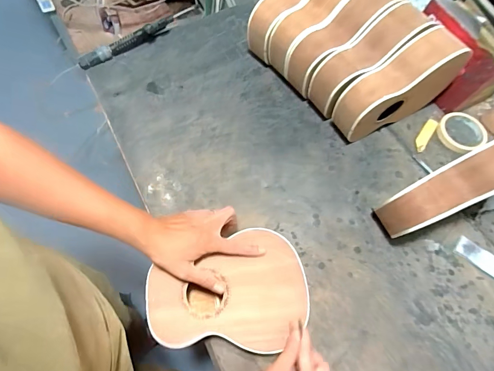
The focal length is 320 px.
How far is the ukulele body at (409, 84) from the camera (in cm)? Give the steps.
Edges: (337, 129), (462, 43)
Real size ≈ 28.9 cm
Size in the image = √((462 − 337)² + (129 − 43)²) = 152 px
Depth = focal length × real size ÷ size in the image = 320 × 28.9 ÷ 152 = 60.8 cm
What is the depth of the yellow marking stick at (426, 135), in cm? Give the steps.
Edges: (435, 120), (416, 151)
Real size ≈ 7.8 cm
Size in the image = √((435 − 416)² + (151 − 120)²) = 36 px
Depth = focal length × real size ÷ size in the image = 320 × 7.8 ÷ 36 = 69.3 cm
